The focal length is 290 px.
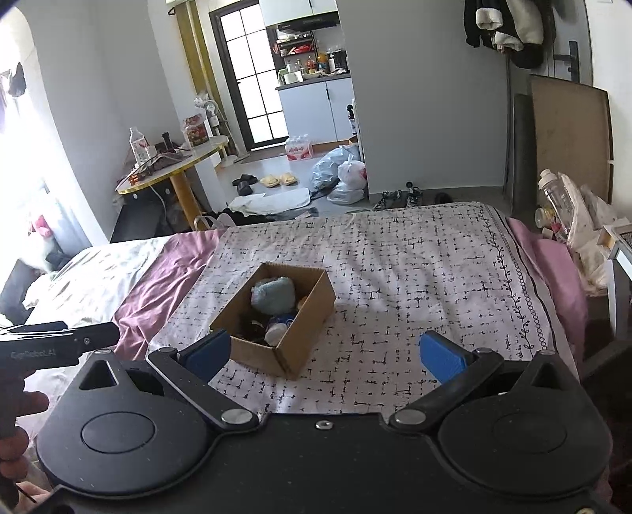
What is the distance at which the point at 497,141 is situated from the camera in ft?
4.61

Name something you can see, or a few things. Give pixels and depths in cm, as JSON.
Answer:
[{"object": "plush", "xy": [273, 295], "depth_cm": 53.5}, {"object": "box", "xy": [292, 348], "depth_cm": 44.1}]

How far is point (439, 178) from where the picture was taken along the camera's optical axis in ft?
5.35

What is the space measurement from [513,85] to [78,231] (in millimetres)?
2908

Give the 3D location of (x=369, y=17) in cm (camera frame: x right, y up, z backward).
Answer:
(22.3, 122.2, -109.6)

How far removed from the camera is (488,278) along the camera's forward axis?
0.55 metres

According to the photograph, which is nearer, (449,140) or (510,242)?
(510,242)

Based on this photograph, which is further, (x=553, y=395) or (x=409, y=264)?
(x=409, y=264)

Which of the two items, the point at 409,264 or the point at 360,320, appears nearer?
the point at 360,320

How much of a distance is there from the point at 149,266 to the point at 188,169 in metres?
1.08

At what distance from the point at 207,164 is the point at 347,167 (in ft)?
3.23

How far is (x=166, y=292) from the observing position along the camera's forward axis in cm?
75.0

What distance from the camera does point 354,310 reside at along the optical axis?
0.56 meters

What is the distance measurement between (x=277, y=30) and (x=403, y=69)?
76.27 inches

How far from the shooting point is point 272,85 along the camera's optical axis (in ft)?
9.10

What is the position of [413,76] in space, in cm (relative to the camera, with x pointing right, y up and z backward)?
(46.2, 96.4, -127.2)

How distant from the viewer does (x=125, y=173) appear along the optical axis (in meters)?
1.49

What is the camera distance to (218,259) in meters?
0.83
